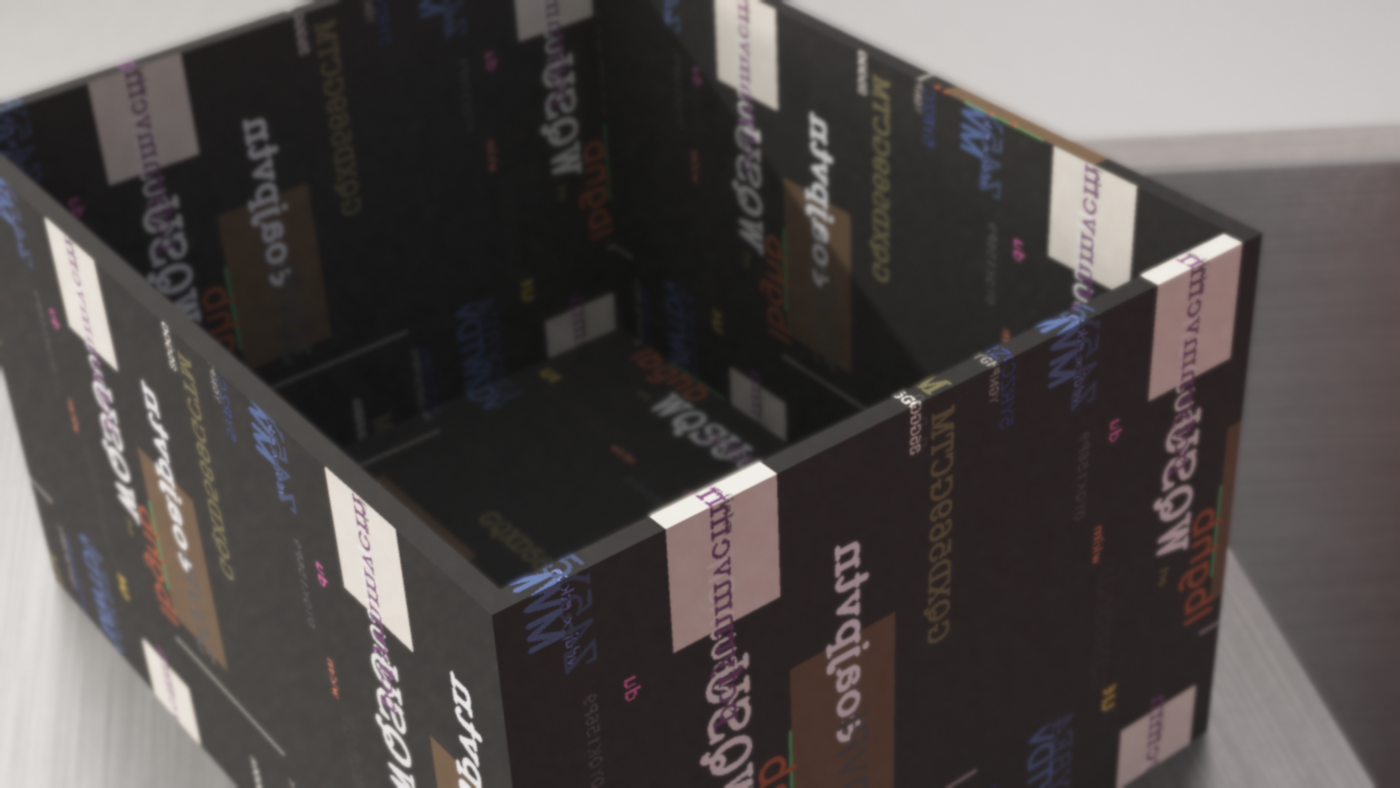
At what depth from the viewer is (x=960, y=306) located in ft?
0.982

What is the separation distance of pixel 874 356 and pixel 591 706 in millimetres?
114

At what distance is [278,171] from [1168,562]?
0.448 feet

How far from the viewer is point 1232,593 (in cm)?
31.8

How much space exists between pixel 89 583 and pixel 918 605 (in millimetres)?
131

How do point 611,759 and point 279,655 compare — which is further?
point 279,655

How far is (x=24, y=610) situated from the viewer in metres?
0.326

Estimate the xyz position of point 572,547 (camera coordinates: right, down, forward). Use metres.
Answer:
(-0.018, 0.022, 0.328)

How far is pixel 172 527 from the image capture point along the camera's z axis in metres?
0.274

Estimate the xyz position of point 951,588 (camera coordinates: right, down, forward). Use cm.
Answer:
(2.7, 2.1, 24.6)

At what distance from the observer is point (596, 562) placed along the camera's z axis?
0.686 ft

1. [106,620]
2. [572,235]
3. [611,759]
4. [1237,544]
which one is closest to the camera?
[611,759]

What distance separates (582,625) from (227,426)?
0.176 ft

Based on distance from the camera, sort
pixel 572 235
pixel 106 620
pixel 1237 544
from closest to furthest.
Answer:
pixel 106 620 → pixel 572 235 → pixel 1237 544

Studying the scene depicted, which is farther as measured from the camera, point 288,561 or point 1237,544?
point 1237,544

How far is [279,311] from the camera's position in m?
0.333

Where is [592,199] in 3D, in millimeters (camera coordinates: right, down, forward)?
(-17, -31, 361)

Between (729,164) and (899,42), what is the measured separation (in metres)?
3.061

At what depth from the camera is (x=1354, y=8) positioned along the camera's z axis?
132.75 inches

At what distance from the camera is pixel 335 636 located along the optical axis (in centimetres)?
24.0

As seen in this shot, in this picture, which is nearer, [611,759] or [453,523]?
[611,759]

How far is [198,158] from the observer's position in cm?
31.3

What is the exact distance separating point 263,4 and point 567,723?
11.349 feet
